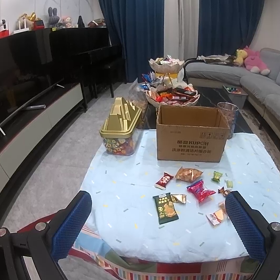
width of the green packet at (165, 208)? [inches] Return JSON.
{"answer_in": 1.9}
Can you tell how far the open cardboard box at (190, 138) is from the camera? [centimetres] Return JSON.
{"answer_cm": 50.9}
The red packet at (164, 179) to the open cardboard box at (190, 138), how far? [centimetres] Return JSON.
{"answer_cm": 15.4}
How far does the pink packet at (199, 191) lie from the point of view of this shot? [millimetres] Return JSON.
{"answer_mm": 437}
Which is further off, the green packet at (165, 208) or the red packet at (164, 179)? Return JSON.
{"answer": "red packet"}
